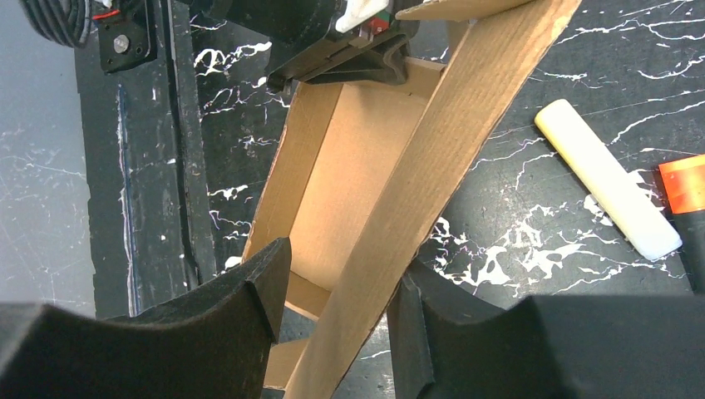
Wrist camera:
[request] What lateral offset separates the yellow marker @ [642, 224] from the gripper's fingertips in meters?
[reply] 0.191 m to the right.
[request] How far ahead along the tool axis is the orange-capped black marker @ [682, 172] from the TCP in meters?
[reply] Close to 0.070 m.
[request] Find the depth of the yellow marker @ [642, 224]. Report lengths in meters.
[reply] Depth: 0.225 m.
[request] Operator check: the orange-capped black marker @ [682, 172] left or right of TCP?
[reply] From what I can see, right.
